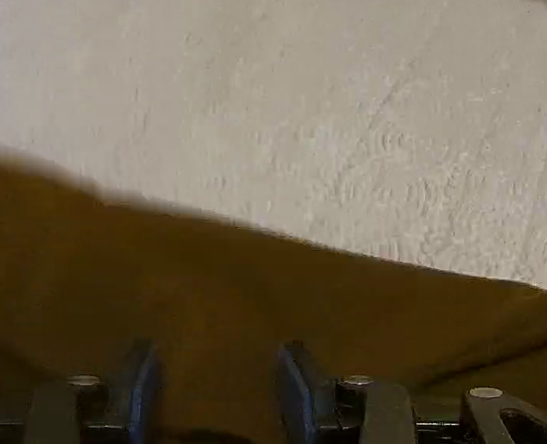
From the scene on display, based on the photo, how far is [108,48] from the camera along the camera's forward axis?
10.73 inches

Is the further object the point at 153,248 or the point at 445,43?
the point at 445,43

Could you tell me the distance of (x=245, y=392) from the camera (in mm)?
146

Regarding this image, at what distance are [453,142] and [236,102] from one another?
0.09m

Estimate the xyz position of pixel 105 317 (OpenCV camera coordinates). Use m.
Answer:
(-0.047, 0.027, 0.157)

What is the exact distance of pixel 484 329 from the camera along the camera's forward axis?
0.15 meters

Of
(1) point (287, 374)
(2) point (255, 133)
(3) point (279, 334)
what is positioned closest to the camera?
(1) point (287, 374)

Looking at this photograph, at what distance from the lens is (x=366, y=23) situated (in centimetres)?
27.6

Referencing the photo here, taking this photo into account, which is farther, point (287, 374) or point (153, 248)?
point (153, 248)

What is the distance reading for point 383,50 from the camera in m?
0.26

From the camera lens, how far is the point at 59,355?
0.15 m

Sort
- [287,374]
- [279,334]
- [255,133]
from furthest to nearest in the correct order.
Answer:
[255,133] → [279,334] → [287,374]

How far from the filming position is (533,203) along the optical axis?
0.664 ft

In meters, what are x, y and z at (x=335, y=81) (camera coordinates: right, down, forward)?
(0.028, -0.061, 0.248)

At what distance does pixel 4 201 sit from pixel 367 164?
13.2 centimetres

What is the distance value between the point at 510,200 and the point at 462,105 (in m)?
0.05

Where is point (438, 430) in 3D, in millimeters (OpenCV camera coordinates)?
(28, 34, 89)

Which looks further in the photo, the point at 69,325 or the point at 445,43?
the point at 445,43

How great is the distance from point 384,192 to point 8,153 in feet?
0.51

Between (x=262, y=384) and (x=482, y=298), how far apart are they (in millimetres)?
65

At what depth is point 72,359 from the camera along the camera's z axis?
0.15 meters

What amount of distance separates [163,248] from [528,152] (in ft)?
0.49

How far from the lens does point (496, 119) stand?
0.23 metres
